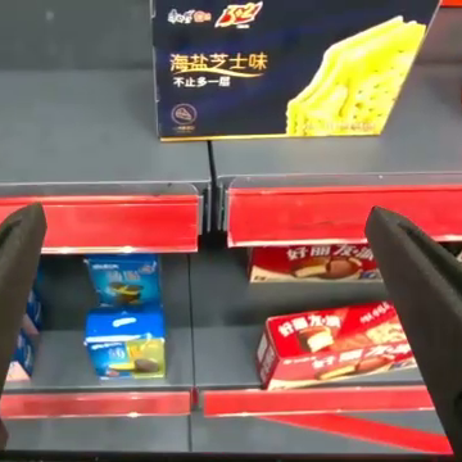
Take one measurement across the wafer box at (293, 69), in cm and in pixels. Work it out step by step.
Physical size ≈ 15.5 cm
Edge pixels: (154, 69), (408, 69)
Size in pixels = 408 − 154 = 254 px
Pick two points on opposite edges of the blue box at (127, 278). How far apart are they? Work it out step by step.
Physical size ≈ 9.7 cm
Edge pixels: (93, 280), (160, 278)
Size in pixels = √((160 − 93)² + (280 − 278)²) = 67 px
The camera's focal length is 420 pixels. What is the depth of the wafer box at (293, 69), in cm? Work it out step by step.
Depth = focal length × physical size ÷ size in pixels = 420 × 15.5 ÷ 254 = 25.6 cm
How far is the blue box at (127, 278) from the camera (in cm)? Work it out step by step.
Depth = focal length × physical size ÷ size in pixels = 420 × 9.7 ÷ 67 = 60.8 cm
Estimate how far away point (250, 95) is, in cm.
26.4
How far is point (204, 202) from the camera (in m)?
0.274
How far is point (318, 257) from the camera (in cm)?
65.4
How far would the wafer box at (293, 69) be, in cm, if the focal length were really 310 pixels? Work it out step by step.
Depth = focal length × physical size ÷ size in pixels = 310 × 15.5 ÷ 254 = 18.9 cm
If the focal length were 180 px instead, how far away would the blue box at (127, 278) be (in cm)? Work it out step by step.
Depth = focal length × physical size ÷ size in pixels = 180 × 9.7 ÷ 67 = 26.1 cm
